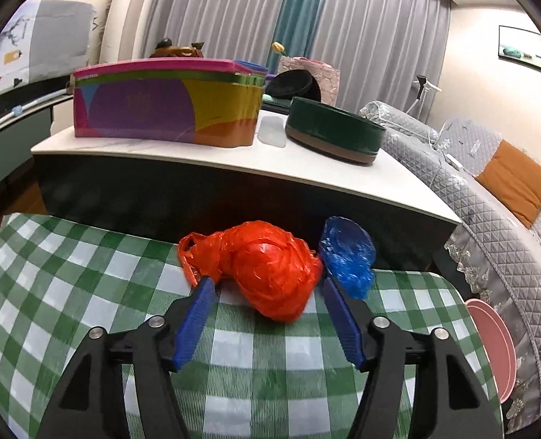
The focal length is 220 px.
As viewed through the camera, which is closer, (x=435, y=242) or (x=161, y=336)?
(x=161, y=336)

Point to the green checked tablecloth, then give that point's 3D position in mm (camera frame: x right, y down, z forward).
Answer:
[91, 293], at (-165, 67, 144)

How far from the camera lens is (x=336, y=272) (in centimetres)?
19.2

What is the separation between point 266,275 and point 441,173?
99.6 cm

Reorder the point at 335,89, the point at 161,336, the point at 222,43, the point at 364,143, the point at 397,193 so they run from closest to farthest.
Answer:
the point at 161,336
the point at 397,193
the point at 364,143
the point at 335,89
the point at 222,43

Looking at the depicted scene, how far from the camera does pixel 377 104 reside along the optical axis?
4.376ft

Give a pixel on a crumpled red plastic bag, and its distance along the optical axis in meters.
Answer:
(266, 269), 0.140 meters

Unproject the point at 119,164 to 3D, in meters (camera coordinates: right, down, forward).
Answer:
(-0.143, -0.052, 0.168)

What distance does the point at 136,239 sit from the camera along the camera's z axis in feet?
0.687

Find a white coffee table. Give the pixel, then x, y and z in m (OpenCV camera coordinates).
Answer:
[234,168], at (-0.030, -0.042, 0.178)

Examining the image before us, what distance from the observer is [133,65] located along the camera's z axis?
0.453 ft

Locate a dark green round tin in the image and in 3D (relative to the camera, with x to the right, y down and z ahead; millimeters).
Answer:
[334, 133], at (76, -102, 239)

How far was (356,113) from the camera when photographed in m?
1.793

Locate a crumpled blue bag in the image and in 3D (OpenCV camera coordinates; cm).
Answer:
(348, 262), at (7.1, 3.9, 19.0)

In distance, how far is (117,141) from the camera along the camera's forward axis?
7.04 inches

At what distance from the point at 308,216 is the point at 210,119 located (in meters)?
0.131

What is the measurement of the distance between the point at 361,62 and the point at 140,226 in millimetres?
2160

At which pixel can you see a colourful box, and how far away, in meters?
(166, 100), 0.170 meters

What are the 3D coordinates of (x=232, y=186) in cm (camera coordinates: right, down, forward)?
(-3.2, -2.9, 18.6)

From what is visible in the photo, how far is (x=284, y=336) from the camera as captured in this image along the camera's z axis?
0.167 meters

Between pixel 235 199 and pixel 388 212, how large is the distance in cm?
15.3

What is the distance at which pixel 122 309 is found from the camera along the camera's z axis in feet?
0.477

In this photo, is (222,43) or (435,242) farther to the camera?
(222,43)
